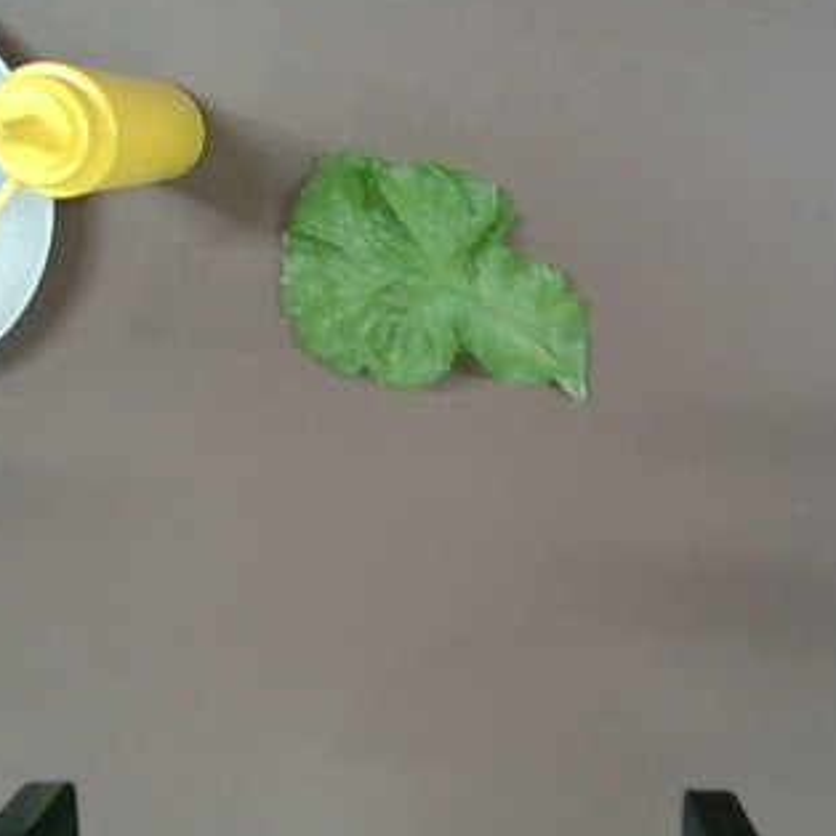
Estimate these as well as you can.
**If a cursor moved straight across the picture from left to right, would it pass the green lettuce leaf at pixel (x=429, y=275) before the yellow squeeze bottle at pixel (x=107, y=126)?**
no

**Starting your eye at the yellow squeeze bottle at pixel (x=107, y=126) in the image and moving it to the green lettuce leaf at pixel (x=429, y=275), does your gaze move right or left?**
right

